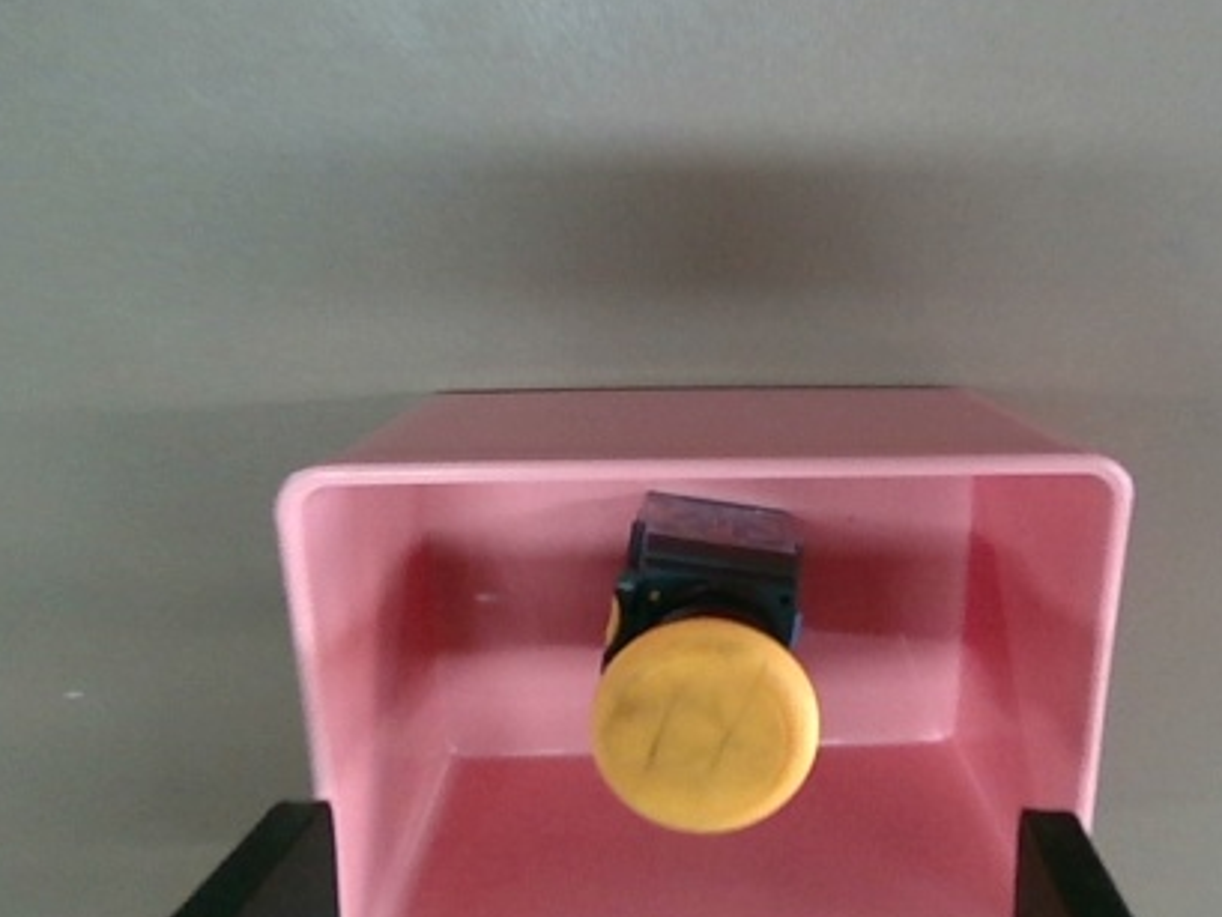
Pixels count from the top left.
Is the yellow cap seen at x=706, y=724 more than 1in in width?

Yep

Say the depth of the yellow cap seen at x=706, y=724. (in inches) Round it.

Approximately 8in

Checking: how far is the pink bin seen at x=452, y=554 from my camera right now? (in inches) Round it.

Approximately 11in

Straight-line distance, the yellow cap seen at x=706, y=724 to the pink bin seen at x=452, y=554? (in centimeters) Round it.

Approximately 10cm

